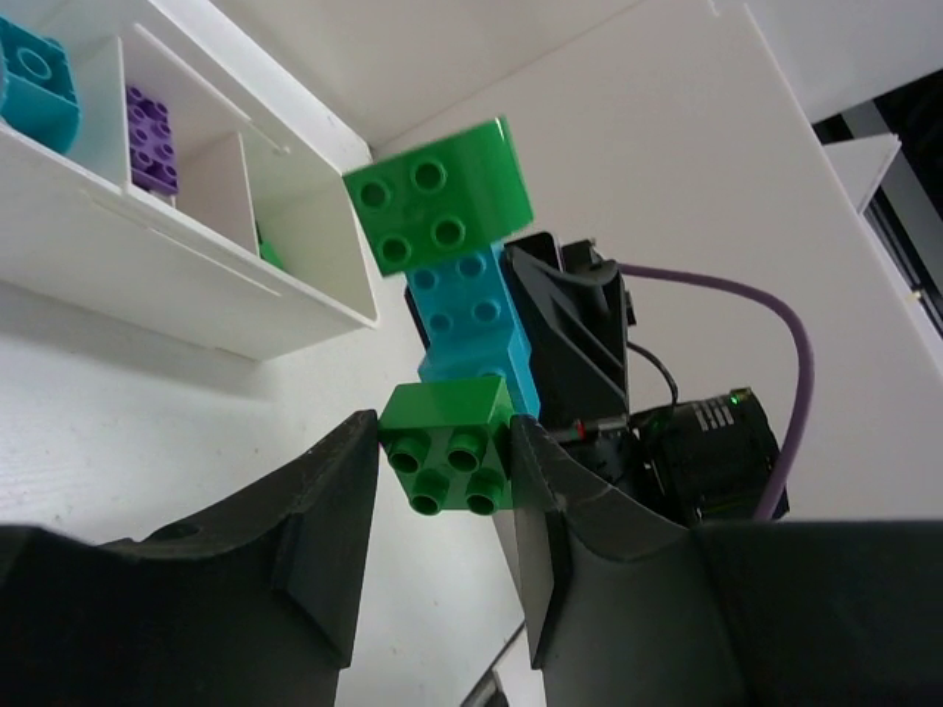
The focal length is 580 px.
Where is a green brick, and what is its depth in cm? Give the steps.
Location: (436, 202)
Edges: (364, 230), (518, 172)
Span in pixels = sqrt((518 - 364)**2 + (230 - 172)**2) = 165 px
Real span ~ 4.7 cm
Depth = focal length * real span / span in pixels = 580 * 4.7 / 165 = 16.5 cm
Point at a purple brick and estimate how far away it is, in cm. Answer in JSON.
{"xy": [149, 117], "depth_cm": 33.1}
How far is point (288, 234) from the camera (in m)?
0.44
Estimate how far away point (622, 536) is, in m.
0.07
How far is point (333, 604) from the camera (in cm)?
9.4
